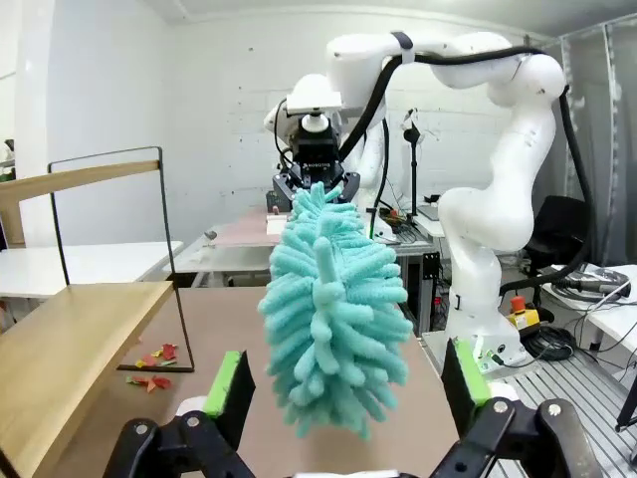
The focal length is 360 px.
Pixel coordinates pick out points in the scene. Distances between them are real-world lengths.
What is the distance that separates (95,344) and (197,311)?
1.468 ft

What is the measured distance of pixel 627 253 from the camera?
7.237 ft

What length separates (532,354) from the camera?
75.8 cm

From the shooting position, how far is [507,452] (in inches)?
3.29

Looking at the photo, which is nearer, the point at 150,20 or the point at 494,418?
the point at 494,418

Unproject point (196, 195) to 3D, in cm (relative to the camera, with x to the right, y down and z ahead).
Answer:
(-123.7, -58.8, 324.4)

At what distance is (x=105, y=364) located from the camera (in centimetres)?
29.1

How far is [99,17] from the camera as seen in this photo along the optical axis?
1587mm

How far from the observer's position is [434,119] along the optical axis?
323.5 cm

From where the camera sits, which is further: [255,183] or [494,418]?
[255,183]

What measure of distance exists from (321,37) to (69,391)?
3482 millimetres

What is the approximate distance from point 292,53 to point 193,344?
3.108 meters

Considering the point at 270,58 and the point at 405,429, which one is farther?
the point at 270,58

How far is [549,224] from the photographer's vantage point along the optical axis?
2.354m

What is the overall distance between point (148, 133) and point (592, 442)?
3189 millimetres

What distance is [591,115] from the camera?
7.626 ft

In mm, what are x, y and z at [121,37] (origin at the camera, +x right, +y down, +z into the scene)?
(-1464, -1576, 1939)

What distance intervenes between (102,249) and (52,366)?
4.142ft

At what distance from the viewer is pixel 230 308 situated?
78.6 cm

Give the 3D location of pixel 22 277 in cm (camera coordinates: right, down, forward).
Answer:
(-113.7, 7.5, 100.2)

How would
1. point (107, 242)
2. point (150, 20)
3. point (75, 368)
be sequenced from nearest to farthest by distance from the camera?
point (75, 368), point (107, 242), point (150, 20)

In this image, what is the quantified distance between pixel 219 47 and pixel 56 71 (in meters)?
1.877

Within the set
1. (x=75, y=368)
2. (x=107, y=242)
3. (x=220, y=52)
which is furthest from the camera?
(x=220, y=52)
